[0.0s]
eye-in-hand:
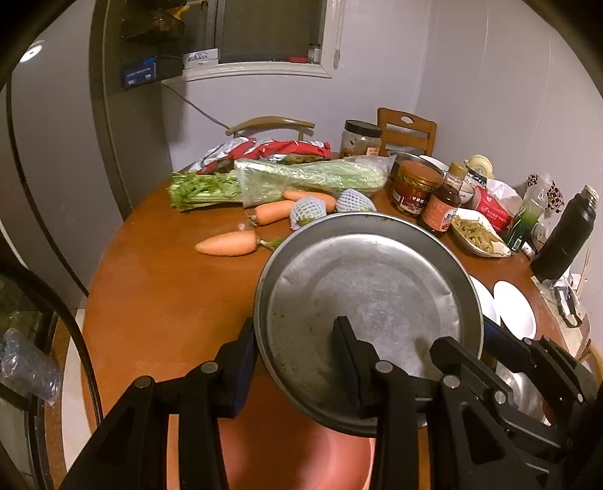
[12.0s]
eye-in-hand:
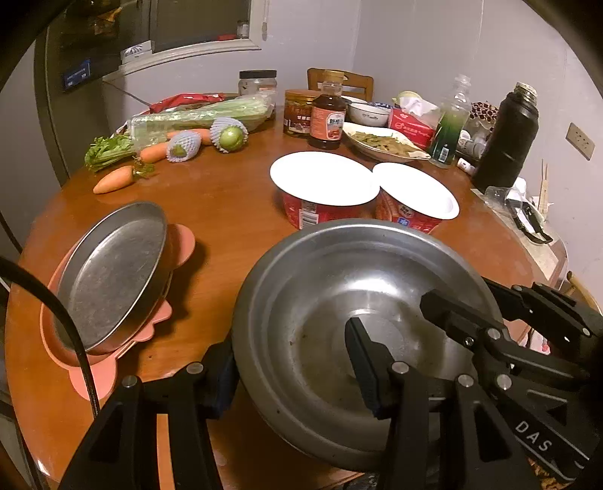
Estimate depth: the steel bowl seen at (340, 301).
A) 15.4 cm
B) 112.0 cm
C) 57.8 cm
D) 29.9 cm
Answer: A)
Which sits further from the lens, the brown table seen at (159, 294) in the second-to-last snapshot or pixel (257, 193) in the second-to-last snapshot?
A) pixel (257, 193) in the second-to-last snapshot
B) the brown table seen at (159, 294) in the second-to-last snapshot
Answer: A)
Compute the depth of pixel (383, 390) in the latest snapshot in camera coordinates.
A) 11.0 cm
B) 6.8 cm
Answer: B)
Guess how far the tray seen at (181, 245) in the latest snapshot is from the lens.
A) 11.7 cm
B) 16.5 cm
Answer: B)
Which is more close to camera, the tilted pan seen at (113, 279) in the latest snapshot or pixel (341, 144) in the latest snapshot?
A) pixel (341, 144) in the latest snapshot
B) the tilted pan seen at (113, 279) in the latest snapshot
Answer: B)
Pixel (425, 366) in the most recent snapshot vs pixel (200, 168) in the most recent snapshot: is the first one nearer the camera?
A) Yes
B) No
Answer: A)
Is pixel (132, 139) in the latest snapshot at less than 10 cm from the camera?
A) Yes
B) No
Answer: B)
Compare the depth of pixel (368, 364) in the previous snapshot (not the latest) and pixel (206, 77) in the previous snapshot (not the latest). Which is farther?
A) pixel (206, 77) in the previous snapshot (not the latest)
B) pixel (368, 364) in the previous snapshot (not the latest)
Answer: A)
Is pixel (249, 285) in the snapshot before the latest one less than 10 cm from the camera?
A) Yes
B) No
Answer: B)
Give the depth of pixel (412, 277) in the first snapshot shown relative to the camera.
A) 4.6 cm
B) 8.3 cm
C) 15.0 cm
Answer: C)
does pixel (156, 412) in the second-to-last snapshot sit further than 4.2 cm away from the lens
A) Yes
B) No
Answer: A)
